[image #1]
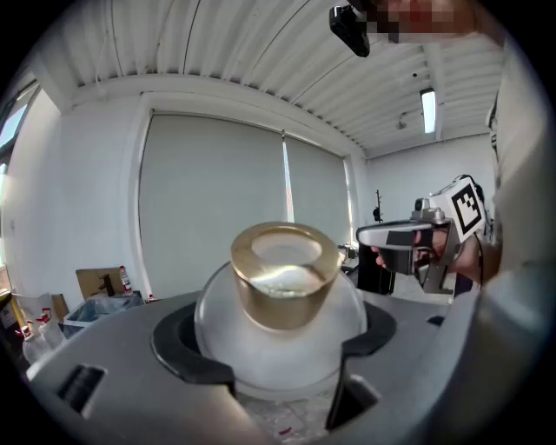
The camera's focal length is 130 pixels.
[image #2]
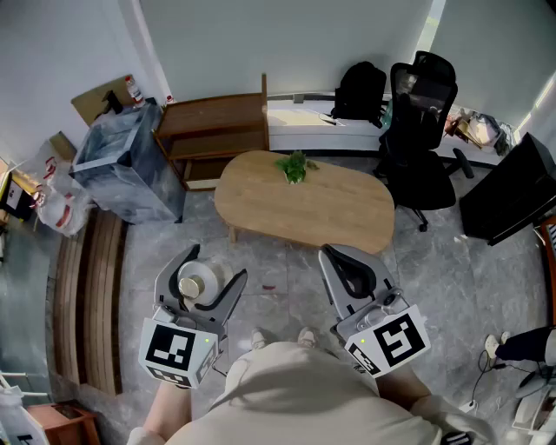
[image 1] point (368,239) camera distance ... 0.16 metres
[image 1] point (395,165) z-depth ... 2.67 metres
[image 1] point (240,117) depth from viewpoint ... 1.47 metres
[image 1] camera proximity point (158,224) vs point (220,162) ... point (158,224)
